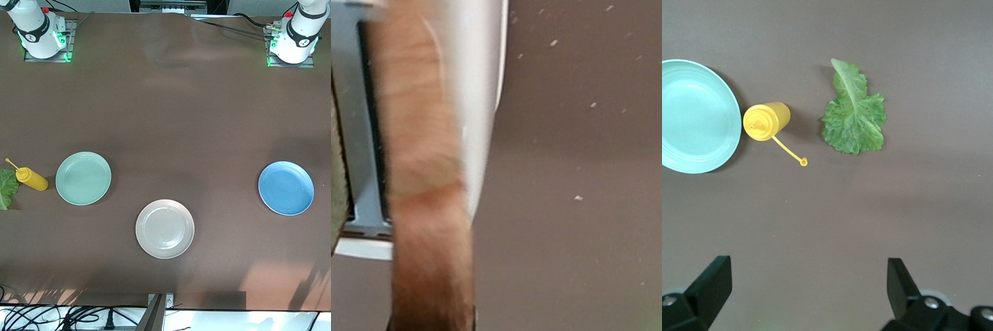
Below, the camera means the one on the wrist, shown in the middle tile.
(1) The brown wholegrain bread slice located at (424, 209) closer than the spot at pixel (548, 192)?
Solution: Yes
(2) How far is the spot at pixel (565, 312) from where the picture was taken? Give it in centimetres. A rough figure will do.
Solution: 61 centimetres
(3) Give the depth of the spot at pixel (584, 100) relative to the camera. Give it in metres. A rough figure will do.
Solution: 0.44 metres
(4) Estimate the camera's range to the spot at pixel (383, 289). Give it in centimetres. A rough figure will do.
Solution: 61 centimetres
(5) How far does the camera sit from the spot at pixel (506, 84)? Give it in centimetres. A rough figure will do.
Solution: 43 centimetres
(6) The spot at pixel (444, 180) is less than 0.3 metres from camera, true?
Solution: Yes
